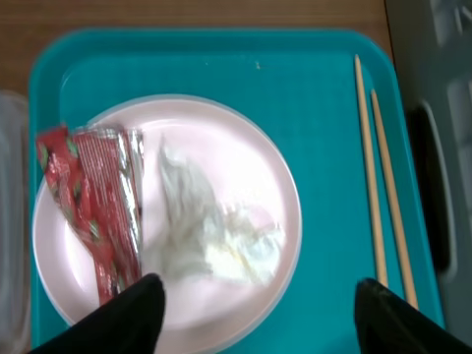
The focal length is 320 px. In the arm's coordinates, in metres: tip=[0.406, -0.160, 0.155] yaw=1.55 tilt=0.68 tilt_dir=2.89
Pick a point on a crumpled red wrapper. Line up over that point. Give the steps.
Crumpled red wrapper: pixel (93, 212)
Where the gripper would land: (222, 261)
Error right in the picture ≈ -0.086 m
Error up in the picture ≈ 0.032 m
Picture right, in the arm's axes = (cos(yaw), sin(yaw)) = (cos(1.55), sin(1.55)) = (0.021, 1.000)
Picture up, in the arm's axes = (-sin(yaw), cos(yaw)) = (-1.000, 0.021)
Move = error right × picture right + error up × picture up = -0.086 × (0.021, 1.000) + 0.032 × (-1.000, 0.021) = (-0.034, -0.085) m
Goal = tip + move = (0.406, -0.160) + (-0.034, -0.085) = (0.372, -0.245) m
Length of the move = √((-0.034)² + (-0.085)²) = 0.092 m
Lined up before moving (within 0.02 m)? 0.092 ≥ 0.02, so no
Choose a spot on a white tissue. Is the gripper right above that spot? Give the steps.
White tissue: pixel (207, 231)
Where the gripper would land: (222, 261)
Error right in the picture ≈ -0.011 m
Error up in the picture ≈ 0.023 m
Picture right, in the arm's axes = (cos(yaw), sin(yaw)) = (cos(1.55), sin(1.55)) = (0.021, 1.000)
Picture up, in the arm's axes = (-sin(yaw), cos(yaw)) = (-1.000, 0.021)
Move = error right × picture right + error up × picture up = -0.011 × (0.021, 1.000) + 0.023 × (-1.000, 0.021) = (-0.023, -0.011) m
Goal = tip + move = (0.406, -0.160) + (-0.023, -0.011) = (0.383, -0.171) m
Length of the move = √((-0.023)² + (-0.011)²) = 0.025 m
Lined up (within 0.02 m)? 0.025 ≥ 0.02, so no
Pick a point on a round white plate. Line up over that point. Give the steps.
Round white plate: pixel (252, 138)
Where the gripper would land: (222, 261)
Error right in the picture ≈ 0.019 m
Error up in the picture ≈ 0.094 m
Picture right, in the arm's axes = (cos(yaw), sin(yaw)) = (cos(1.55), sin(1.55)) = (0.021, 1.000)
Picture up, in the arm's axes = (-sin(yaw), cos(yaw)) = (-1.000, 0.021)
Move = error right × picture right + error up × picture up = 0.019 × (0.021, 1.000) + 0.094 × (-1.000, 0.021) = (-0.094, 0.021) m
Goal = tip + move = (0.406, -0.160) + (-0.094, 0.021) = (0.312, -0.139) m
Length of the move = √((-0.094)² + 0.021²) = 0.096 m
Lined up before moving (within 0.02 m)? 0.096 ≥ 0.02, so no
